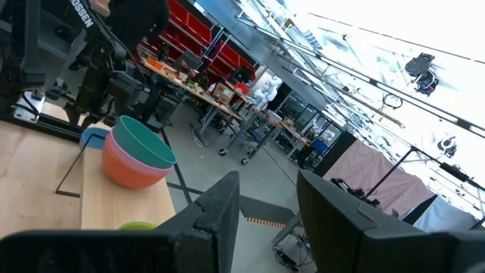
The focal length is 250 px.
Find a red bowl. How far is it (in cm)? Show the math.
Position in the image: (126, 177)
Opposite edges: (101, 157), (152, 184)
Size in pixels = √((152 − 101)² + (184 − 157)²) = 58 px
Real size ≈ 11.0 cm
Distance from the camera = focal length × real size / size in pixels = 250 × 11.0 / 58 = 47.4 cm
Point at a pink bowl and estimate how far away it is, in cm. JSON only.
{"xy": [137, 165], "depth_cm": 45.9}
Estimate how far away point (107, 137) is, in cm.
48.4
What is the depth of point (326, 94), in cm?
530.1
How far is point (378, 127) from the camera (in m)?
4.716
